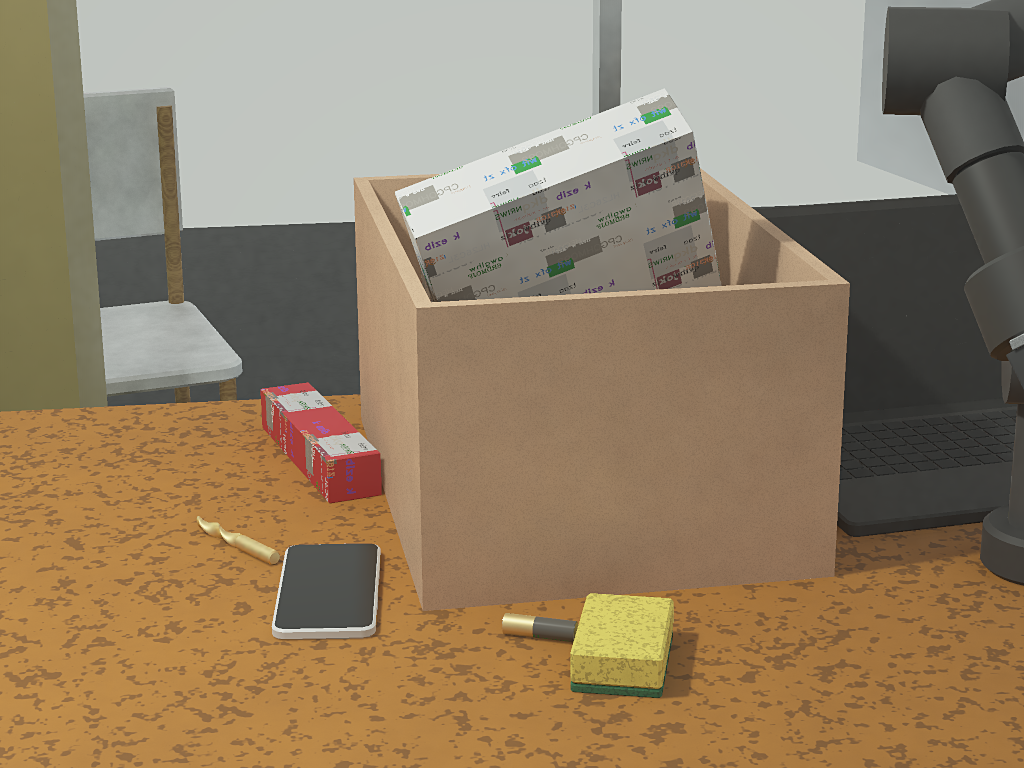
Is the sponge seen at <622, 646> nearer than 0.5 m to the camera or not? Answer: No.
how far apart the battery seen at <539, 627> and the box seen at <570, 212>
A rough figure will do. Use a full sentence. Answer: The distance of the battery seen at <539, 627> from the box seen at <570, 212> is about 0.3 m.
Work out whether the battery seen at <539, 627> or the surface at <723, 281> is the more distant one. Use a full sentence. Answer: Between the surface at <723, 281> and the battery seen at <539, 627>, the one that lies farther from the camera is the surface at <723, 281>.
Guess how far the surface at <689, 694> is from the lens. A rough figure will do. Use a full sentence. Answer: In camera coordinates, the surface at <689, 694> has a depth of 1.2 m.
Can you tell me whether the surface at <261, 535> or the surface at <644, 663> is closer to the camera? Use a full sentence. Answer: Comparing the surface at <261, 535> and the surface at <644, 663>, the smaller distance from the camera belongs to the surface at <644, 663>.
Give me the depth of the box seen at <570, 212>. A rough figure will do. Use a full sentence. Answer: The box seen at <570, 212> appears at a camera distance of 1.4 m.
